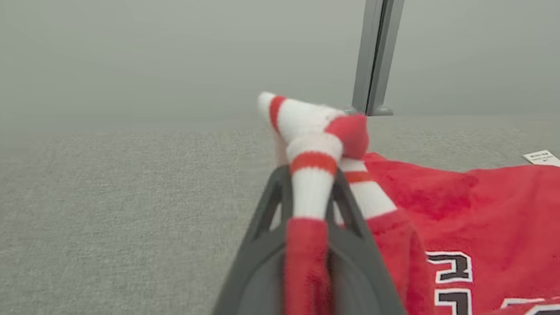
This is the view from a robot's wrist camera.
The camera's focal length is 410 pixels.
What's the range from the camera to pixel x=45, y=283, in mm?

Maybe 230mm.

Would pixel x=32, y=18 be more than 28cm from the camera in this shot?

yes

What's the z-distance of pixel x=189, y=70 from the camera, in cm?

Around 67.0cm.

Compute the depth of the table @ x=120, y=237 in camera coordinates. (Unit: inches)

It's 10.3in away.

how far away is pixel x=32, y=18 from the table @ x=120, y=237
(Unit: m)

~0.497m

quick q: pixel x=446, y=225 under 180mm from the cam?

no

